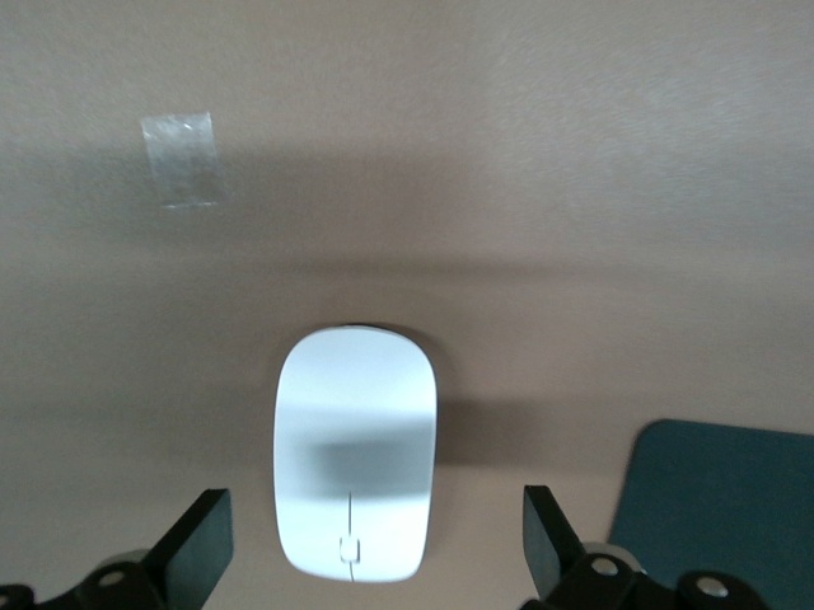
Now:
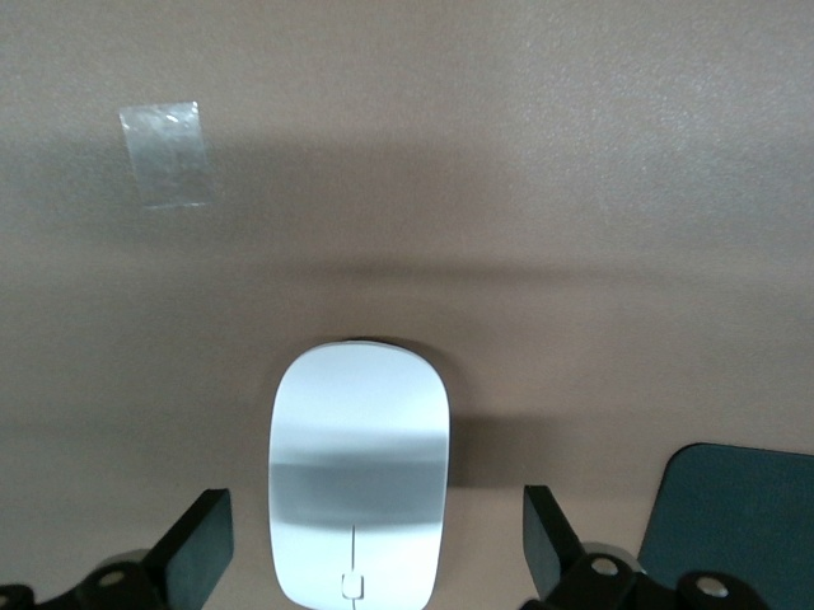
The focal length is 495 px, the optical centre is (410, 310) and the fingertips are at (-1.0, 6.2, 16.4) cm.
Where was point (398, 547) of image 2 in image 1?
[391, 513]
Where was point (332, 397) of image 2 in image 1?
[331, 378]
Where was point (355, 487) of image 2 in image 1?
[351, 461]
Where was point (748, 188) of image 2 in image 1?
[701, 188]
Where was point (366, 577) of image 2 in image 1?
[362, 541]
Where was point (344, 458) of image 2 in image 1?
[341, 435]
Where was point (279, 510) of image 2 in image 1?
[282, 482]
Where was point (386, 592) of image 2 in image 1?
[381, 555]
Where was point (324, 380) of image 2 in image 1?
[324, 363]
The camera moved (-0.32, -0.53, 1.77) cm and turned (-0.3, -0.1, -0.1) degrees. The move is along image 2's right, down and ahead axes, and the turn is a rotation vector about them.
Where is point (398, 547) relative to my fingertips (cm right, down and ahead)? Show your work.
Match in image 1: (391, 513)
Lens distortion: small
Corrected for the turn = (391, 513) rotated by (0.3, 0.1, 0.1) degrees = (392, 510)
Parallax in y = 510 - 547 = -37 px
Pixels from centre = 510 - 310 = 200 px
Depth = (focal length × move down - pixels from centre × move ahead) / parallax = (495 × (-0.53) - 200 × 1.77) / (-37) = (-262.35 - 354) / (-37) = -616.35 / (-37) = 16.7 cm
Right of the camera = (x - centre x) × depth / focal length = (398 - 410) × 16.7 / 495 = -0.4 cm
Down from the camera = (y - centre y) × depth / focal length = (547 - 310) × 16.7 / 495 = 8.0 cm
From the fingertips = (right, down, depth) - fingertips = (-0.4, 8.0, 16.7) - (-1.0, 6.2, 16.4) = (0.6, 1.8, 0.3) cm
Between the fingers? no
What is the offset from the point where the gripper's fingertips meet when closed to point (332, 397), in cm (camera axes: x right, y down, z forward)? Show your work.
Match in image 1: (331, 378)
Lens distortion: small
Corrected for the turn = (331, 378) rotated by (0.3, 0.1, 0.1) degrees = (332, 375)
Parallax in y = 375 - 397 = -22 px
Pixels from centre = 375 - 310 = 65 px
Depth = (focal length × move down - pixels from centre × move ahead) / parallax = (495 × (-0.53) - 65 × 1.77) / (-22) = (-262.35 - 115.05) / (-22) = -377.4 / (-22) = 17.2 cm
Right of the camera = (x - centre x) × depth / focal length = (332 - 410) × 17.2 / 495 = -2.7 cm
Down from the camera = (y - centre y) × depth / focal length = (397 - 310) × 17.2 / 495 = 3.0 cm
From the fingertips = (right, down, depth) - fingertips = (-2.7, 3.0, 17.2) - (-1.0, 6.2, 16.4) = (-1.7, -3.2, 0.8) cm
Between the fingers? no
